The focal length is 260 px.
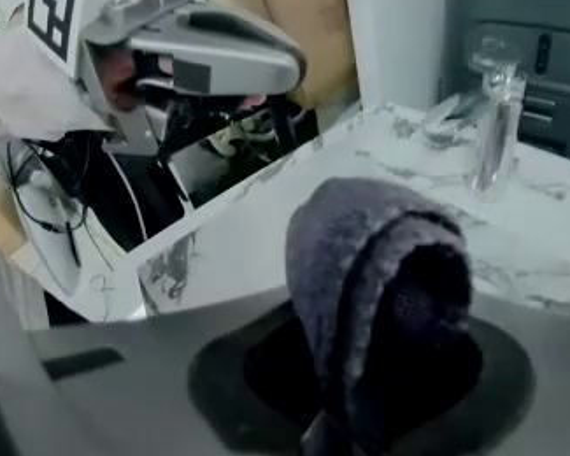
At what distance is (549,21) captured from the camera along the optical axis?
0.729ft

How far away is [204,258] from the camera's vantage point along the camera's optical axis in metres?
0.349

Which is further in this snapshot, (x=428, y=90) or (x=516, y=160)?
(x=428, y=90)

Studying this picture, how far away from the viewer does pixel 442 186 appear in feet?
0.941

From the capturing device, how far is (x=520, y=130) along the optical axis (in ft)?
1.382

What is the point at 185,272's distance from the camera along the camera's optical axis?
0.344 m

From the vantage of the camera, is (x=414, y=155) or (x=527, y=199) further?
(x=414, y=155)

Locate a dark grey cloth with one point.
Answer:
[383,262]

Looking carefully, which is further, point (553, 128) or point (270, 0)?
point (270, 0)

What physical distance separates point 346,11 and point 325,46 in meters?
0.126

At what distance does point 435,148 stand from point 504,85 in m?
0.177

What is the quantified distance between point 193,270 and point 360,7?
0.699 meters

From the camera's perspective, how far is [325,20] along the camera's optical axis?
571 millimetres

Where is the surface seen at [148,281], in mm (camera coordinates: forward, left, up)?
(320, 159, -66)

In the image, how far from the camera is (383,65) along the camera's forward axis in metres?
0.610

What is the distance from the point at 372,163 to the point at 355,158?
0.035 metres

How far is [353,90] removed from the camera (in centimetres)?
80.8

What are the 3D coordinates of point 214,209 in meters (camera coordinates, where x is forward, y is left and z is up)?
(0.333, 0.085, 0.020)
